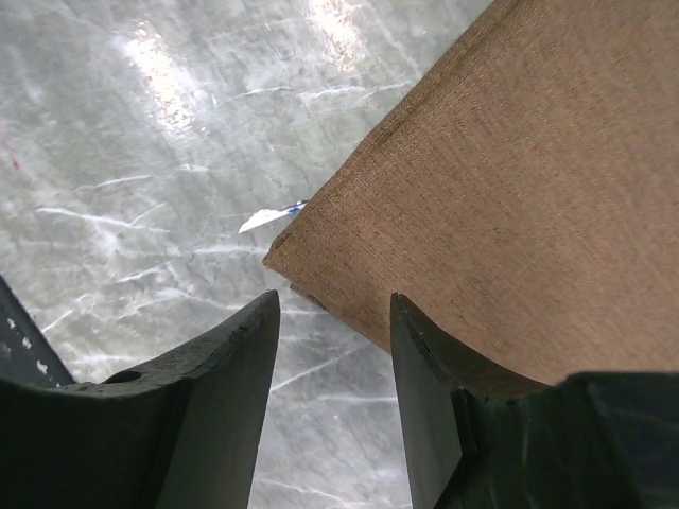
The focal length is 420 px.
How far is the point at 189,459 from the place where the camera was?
2.71 inches

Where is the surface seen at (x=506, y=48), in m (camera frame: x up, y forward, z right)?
(0.082, 0.167, 0.064)

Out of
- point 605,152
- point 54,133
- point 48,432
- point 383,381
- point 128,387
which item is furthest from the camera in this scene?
point 383,381

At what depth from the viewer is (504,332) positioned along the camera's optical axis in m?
0.210

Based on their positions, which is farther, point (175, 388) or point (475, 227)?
point (475, 227)

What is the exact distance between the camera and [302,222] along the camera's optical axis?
6.97 inches

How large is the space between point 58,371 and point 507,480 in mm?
217

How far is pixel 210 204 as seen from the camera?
0.181 m

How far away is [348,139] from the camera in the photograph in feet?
0.590

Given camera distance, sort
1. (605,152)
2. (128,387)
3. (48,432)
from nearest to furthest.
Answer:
(48,432) < (128,387) < (605,152)

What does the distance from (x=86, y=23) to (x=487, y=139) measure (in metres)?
0.164

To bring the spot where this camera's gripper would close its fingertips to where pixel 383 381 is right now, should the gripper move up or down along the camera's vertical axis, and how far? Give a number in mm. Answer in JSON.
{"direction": "down", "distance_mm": 49}

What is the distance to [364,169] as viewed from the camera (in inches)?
6.93

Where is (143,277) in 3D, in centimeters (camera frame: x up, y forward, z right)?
(-1.1, 18.7, -9.2)

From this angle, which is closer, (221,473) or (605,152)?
(221,473)

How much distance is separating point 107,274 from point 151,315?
0.026m

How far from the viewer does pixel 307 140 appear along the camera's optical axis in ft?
0.584

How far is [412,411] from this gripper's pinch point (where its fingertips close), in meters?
0.058

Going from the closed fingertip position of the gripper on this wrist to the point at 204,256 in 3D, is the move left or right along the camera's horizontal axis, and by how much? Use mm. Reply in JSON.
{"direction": "left", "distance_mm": 59}

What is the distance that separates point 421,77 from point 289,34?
5.7cm

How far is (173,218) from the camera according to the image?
181 millimetres

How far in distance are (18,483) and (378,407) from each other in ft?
0.656

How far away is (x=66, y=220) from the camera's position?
0.579 feet

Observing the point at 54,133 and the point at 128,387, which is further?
the point at 54,133

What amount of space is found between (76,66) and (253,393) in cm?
14.4

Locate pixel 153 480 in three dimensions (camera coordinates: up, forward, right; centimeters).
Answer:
(-3.4, 6.2, -2.9)

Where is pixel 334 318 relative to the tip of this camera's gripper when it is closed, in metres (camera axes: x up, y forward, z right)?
(-0.014, 0.055, -0.001)
